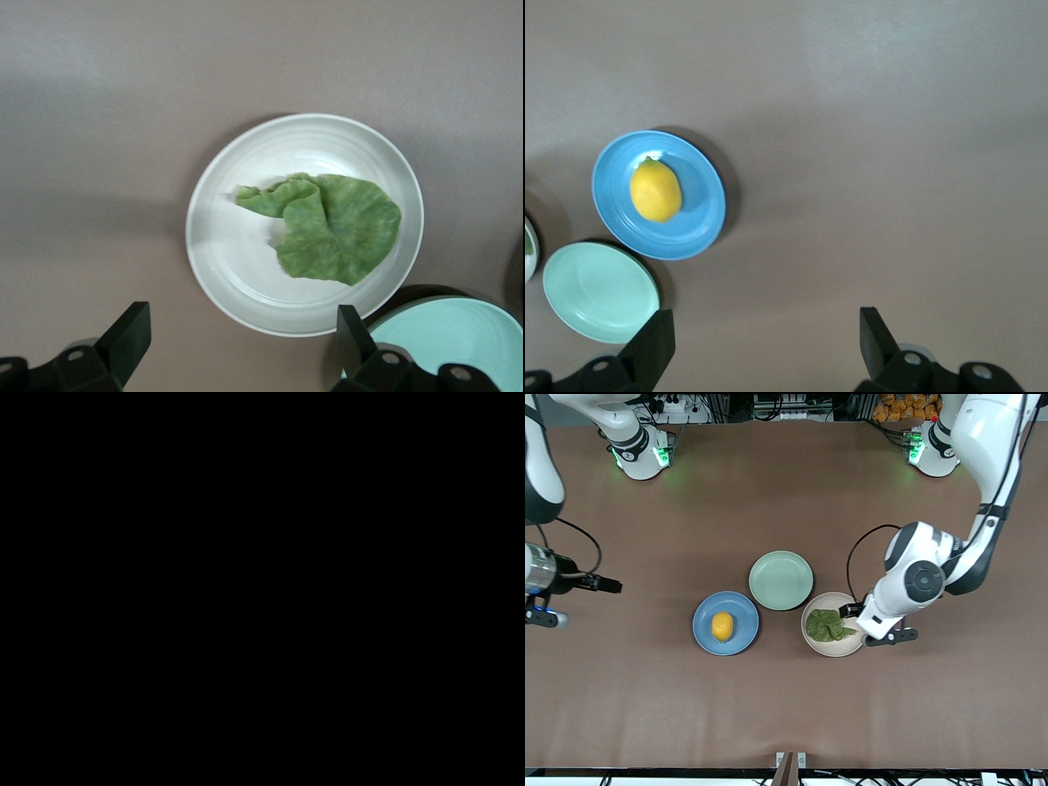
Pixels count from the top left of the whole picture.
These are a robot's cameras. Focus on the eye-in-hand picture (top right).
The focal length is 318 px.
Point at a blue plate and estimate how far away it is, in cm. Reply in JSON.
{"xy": [701, 221], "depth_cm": 47.5}
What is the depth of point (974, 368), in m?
0.098
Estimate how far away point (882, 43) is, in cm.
38.2
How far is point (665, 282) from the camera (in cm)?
53.2
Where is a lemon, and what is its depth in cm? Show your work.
Pixel: (656, 190)
Edges: (634, 171), (677, 212)
Apparent size = √((677 - 634)² + (212 - 171)²) = 59 px
Real size ≈ 7.6 cm
Depth = focal length × real size / apparent size = 318 × 7.6 / 59 = 41.0 cm
